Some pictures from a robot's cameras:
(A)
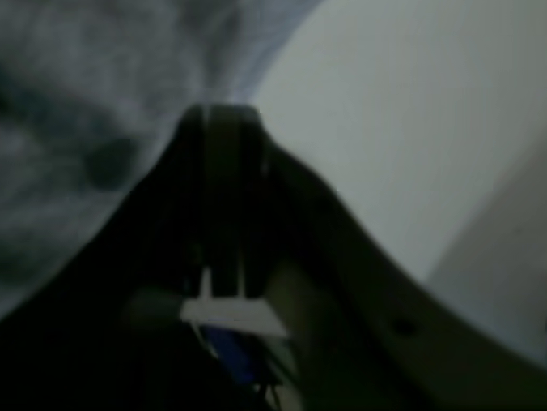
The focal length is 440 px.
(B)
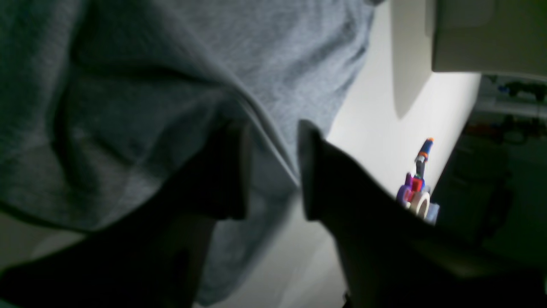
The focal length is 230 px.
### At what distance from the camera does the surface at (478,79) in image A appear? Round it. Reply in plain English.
The range from the camera to the surface at (478,79) in image A is 24cm.

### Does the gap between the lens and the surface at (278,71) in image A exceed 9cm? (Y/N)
Y

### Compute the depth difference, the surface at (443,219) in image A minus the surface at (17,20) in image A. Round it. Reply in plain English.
With the surface at (17,20) in image A set to zero depth, the surface at (443,219) in image A sits at 18cm.

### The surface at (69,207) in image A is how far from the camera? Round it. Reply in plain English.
The depth of the surface at (69,207) in image A is 14cm.

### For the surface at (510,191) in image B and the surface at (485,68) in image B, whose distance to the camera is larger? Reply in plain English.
Between the surface at (510,191) in image B and the surface at (485,68) in image B, the greater distance from the camera belongs to the surface at (510,191) in image B.

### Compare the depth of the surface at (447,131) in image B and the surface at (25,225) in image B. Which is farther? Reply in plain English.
Depth comparison of the surface at (447,131) in image B and the surface at (25,225) in image B: the farther is the surface at (447,131) in image B.

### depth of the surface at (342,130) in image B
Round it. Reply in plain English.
The range from the camera to the surface at (342,130) in image B is 32cm.

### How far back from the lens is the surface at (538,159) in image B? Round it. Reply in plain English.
The camera sees the surface at (538,159) in image B at a depth of 278cm.

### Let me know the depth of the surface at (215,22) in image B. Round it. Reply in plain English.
The surface at (215,22) in image B lies at roughly 15cm from the camera.

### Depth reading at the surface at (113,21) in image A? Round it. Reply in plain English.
Seen from the camera, the surface at (113,21) in image A lies at a depth of 12cm.

